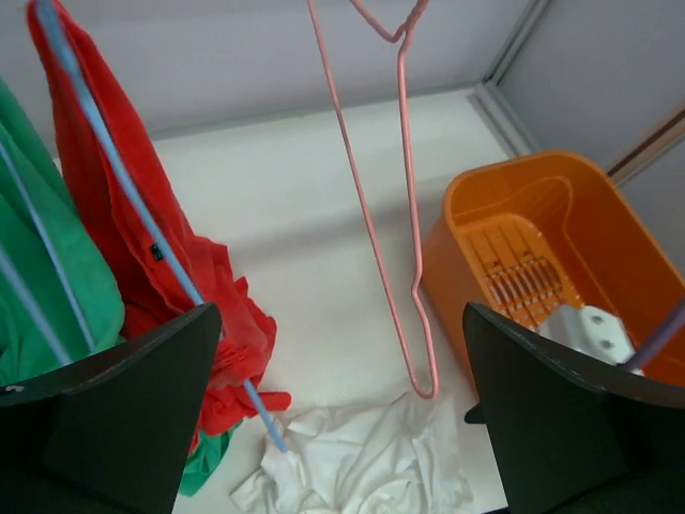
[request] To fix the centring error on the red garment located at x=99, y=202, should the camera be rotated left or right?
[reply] left
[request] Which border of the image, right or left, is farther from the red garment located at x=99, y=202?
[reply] right
